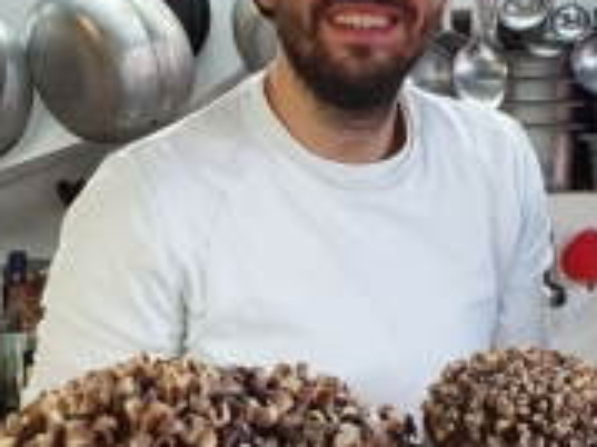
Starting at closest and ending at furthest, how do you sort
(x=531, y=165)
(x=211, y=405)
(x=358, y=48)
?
(x=211, y=405) < (x=358, y=48) < (x=531, y=165)

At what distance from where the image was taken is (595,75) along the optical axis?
7.39 ft

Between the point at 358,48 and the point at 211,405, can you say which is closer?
the point at 211,405

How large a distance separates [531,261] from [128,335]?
1.95ft

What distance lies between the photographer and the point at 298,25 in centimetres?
141

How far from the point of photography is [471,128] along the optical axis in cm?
168

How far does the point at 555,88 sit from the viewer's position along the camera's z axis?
2.33 meters

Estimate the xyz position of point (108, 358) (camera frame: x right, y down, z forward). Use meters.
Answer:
(-0.22, 0.15, 1.41)

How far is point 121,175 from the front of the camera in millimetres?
1486

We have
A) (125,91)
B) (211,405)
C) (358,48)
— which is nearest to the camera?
(211,405)

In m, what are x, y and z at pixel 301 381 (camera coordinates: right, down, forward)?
(0.00, 0.08, 0.64)

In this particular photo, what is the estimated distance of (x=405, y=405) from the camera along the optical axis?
1514 mm

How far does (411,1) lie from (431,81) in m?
0.92

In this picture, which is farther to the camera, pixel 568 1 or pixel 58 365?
pixel 568 1

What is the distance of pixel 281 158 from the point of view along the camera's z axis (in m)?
1.50

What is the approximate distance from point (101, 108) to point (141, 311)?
33.8 inches

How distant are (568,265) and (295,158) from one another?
38.1 inches

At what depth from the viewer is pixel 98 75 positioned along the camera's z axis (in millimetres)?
2189

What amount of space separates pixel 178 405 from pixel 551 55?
5.98 feet

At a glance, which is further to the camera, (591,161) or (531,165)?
(591,161)

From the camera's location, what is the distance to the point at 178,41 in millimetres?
2241

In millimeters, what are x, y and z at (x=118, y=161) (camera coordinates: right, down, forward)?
(-219, -76, 1515)

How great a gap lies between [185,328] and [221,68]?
97 centimetres
